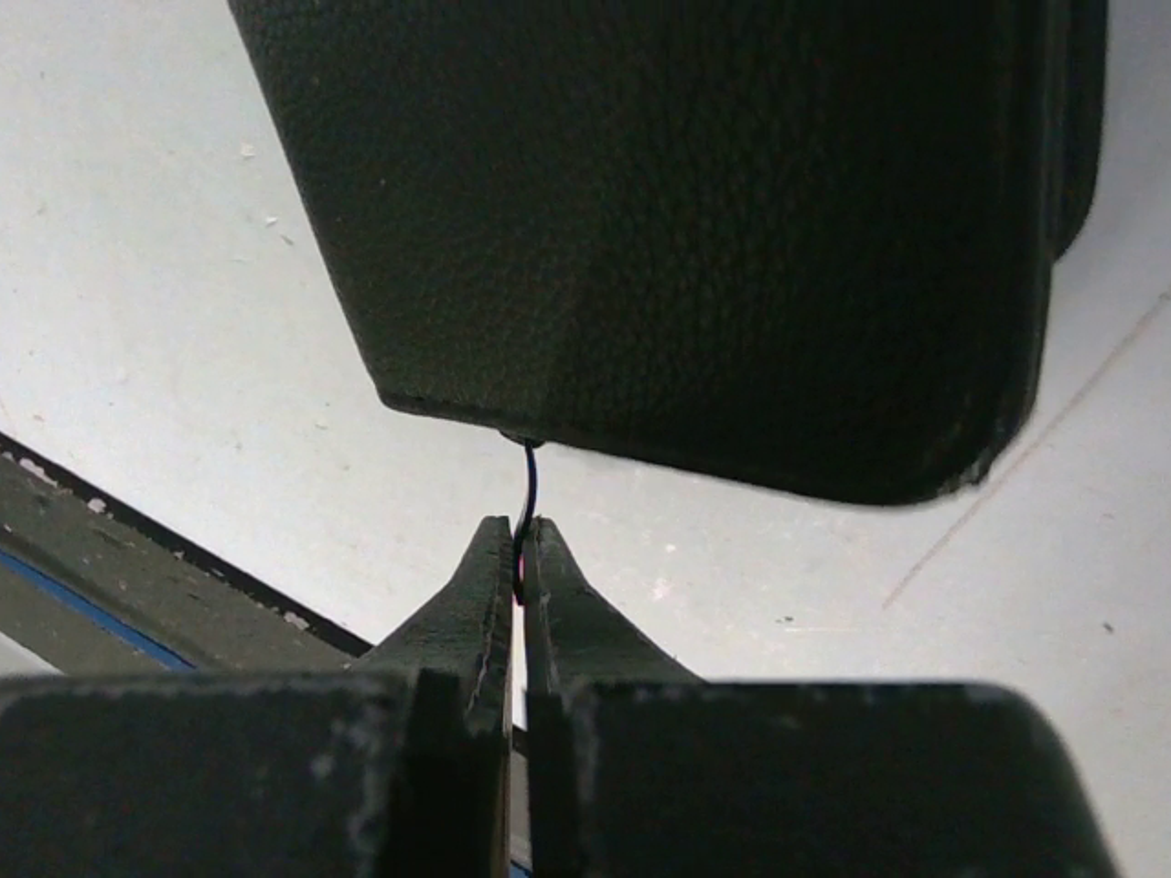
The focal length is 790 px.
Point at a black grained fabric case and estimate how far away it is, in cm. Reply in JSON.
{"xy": [692, 218], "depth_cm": 9.7}
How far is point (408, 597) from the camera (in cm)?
20.2
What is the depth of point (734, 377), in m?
0.10
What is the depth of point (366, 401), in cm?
17.2
